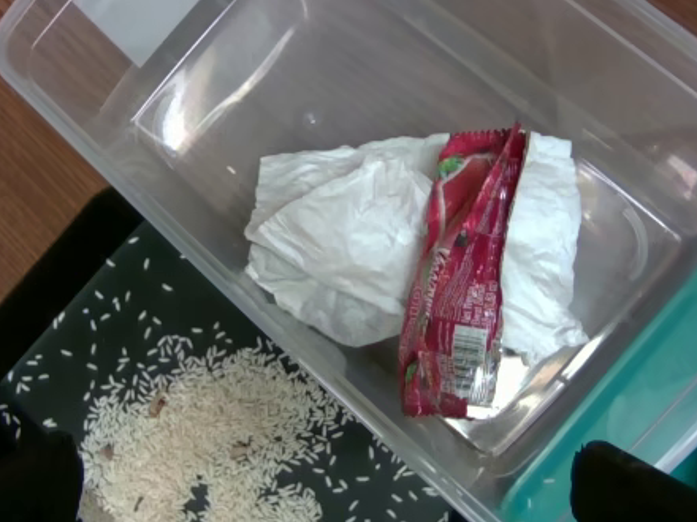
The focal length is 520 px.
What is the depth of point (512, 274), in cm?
25.0
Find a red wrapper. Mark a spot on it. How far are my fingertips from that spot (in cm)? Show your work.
Where the fingertips would meet: at (323, 461), depth ~ 9.5 cm
Red wrapper: at (449, 344), depth ~ 23.9 cm
Ahead = object depth - fingertip depth = 23.9 - 9.5 = 14.4 cm
Right of the fingertips ~ 5.7 cm
Down from the fingertips ~ -0.4 cm
Straight-line distance = sqrt(ahead**2 + right**2 + down**2) = sqrt(14.4**2 + 5.7**2 + (-0.4)**2) = 15.5 cm
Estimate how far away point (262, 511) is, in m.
0.291
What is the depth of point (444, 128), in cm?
29.6
